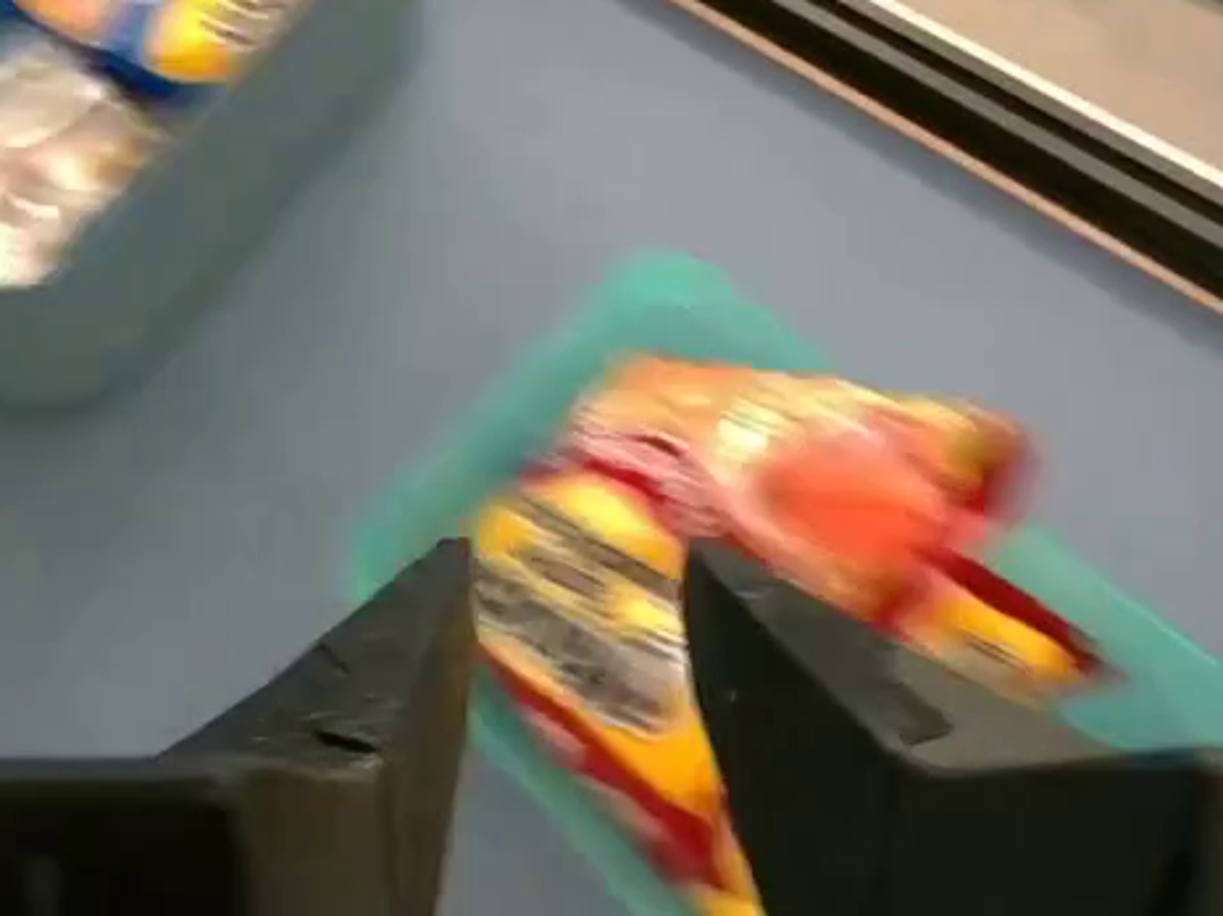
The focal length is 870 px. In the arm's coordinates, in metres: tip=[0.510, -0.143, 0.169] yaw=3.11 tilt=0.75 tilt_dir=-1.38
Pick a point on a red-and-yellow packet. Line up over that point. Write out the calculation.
Red-and-yellow packet: at (587, 614)
Spot straight below the gripper: (646, 661)
Gap right in the image: about -0.011 m
Gap up in the image: about 0.011 m
Image right, in the arm's axes = (cos(yaw), sin(yaw)) = (cos(3.11), sin(3.11)) = (-1.000, 0.032)
Image up, in the arm's axes = (-sin(yaw), cos(yaw)) = (-0.032, -1.000)
Move = gap right * image right + gap up * image up = -0.011 * (-1.000, 0.032) + 0.011 * (-0.032, -1.000) = (0.011, -0.011) m
New position = tip + move = (0.510, -0.143) + (0.011, -0.011) = (0.521, -0.154) m
Length of the move = sqrt(0.011^2 + (-0.011)^2) = 0.016 m
Lined up to begin with (within 0.02 m)? 0.016 < 0.02, so yes
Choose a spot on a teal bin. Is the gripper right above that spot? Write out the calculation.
Teal bin: at (666, 311)
Spot straight below the gripper: (646, 661)
Gap right in the image: about 0.009 m
Gap up in the image: about 0.096 m
Image right, in the arm's axes = (cos(yaw), sin(yaw)) = (cos(3.11), sin(3.11)) = (-1.000, 0.032)
Image up, in the arm's axes = (-sin(yaw), cos(yaw)) = (-0.032, -1.000)
Move = gap right * image right + gap up * image up = 0.009 * (-1.000, 0.032) + 0.096 * (-0.032, -1.000) = (-0.012, -0.096) m
New position = tip + move = (0.510, -0.143) + (-0.012, -0.096) = (0.498, -0.239) m
Length of the move = sqrt((-0.012)^2 + (-0.096)^2) = 0.097 m
Lined up (within 0.02 m)? 0.097 >= 0.02, so no
